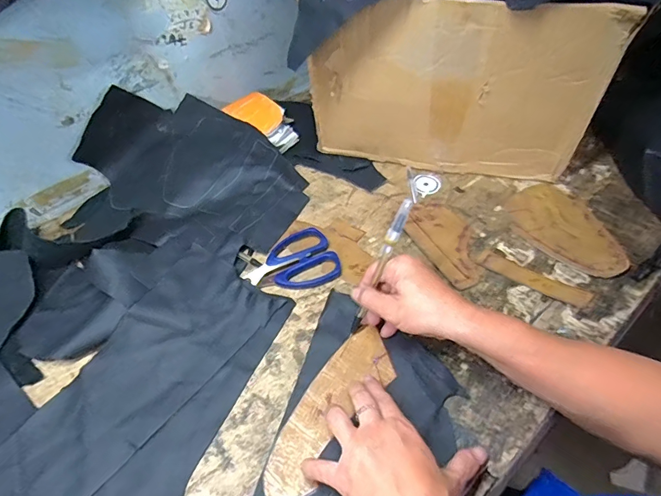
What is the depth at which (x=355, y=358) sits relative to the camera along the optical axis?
42.2 centimetres

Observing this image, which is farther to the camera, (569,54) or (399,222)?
(569,54)

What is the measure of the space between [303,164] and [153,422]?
0.399 m

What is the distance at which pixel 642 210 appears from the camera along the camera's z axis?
52.2 centimetres

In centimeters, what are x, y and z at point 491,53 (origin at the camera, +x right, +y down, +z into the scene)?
(17.1, -20.6, 44.2)

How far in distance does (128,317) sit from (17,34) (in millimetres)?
354

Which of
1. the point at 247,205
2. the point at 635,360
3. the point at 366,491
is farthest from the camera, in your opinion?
the point at 247,205

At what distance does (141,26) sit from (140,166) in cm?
18.9

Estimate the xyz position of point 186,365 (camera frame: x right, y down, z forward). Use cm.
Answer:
(-14.6, 12.0, 42.7)

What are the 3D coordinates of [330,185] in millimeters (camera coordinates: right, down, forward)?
(0, -91, 605)

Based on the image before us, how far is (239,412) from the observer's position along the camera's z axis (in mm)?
399

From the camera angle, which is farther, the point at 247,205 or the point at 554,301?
the point at 247,205

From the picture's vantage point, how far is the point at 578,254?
48.8 cm

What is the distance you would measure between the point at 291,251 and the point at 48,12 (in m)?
0.401

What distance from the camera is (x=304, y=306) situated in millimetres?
471

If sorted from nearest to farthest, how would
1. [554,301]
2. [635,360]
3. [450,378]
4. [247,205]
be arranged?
[635,360] → [450,378] → [554,301] → [247,205]

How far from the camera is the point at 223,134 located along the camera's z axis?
24.80 inches

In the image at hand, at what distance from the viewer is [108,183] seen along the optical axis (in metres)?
0.642

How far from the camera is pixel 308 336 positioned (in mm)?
446

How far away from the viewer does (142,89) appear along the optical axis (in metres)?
0.603

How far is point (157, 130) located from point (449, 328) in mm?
526

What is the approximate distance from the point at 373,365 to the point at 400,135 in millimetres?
312

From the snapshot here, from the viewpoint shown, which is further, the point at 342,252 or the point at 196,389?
the point at 342,252
